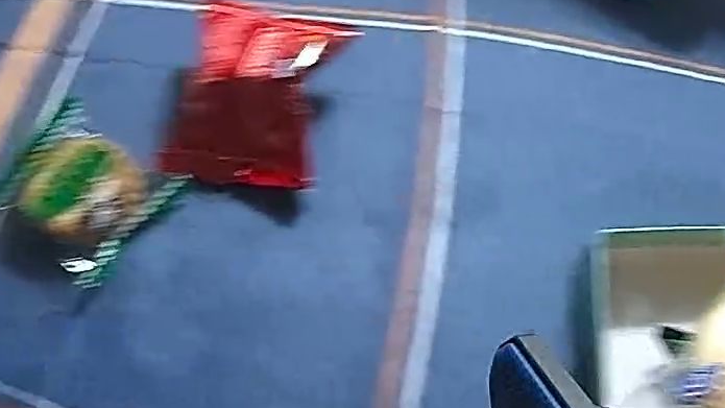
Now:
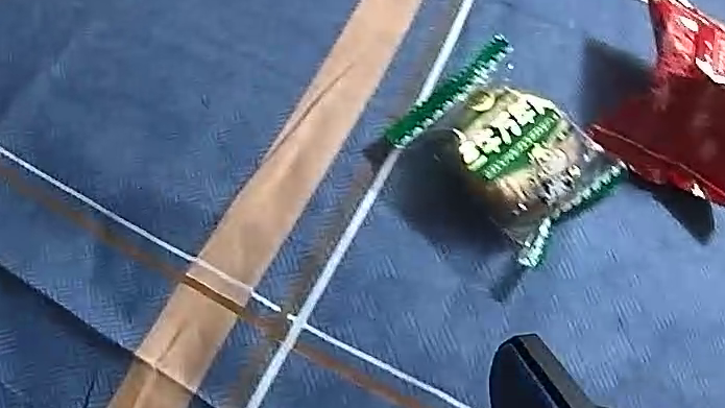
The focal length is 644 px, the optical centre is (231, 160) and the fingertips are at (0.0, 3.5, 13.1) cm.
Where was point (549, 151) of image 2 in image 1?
[102, 183]
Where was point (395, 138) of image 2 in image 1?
out of view
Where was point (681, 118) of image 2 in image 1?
[234, 119]
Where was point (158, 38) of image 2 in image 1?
out of view
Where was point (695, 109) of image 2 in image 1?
[244, 106]
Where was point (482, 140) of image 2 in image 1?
[45, 188]
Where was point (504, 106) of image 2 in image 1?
[62, 155]
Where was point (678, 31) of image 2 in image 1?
[221, 40]
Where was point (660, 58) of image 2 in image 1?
[203, 71]
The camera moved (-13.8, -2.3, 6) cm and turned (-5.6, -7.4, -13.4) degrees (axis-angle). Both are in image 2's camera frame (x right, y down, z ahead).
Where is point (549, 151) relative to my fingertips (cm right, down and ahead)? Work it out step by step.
Same point in image 1: (102, 183)
Lens distortion: too large to triangulate
Depth by eye ≈ 21.9 cm
Right of the camera ≈ 11.8 cm
Down from the camera ≈ -0.3 cm
From the fingertips = (right, down, depth) - fingertips = (11.8, -0.3, 21.9) - (0.0, 3.5, 13.1) = (11.8, -3.8, 8.8) cm
Is that point where the fingertips would close? no
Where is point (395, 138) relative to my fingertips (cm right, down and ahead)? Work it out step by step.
Same point in image 1: out of view, so can't triangulate
Depth by eye ≈ 24.2 cm
Right of the camera ≈ 6.3 cm
Down from the camera ≈ -0.9 cm
From the fingertips = (right, down, depth) - fingertips = (6.3, -0.9, 24.2) - (0.0, 3.5, 13.1) = (6.3, -4.4, 11.1) cm
Is that point where the fingertips would close? no
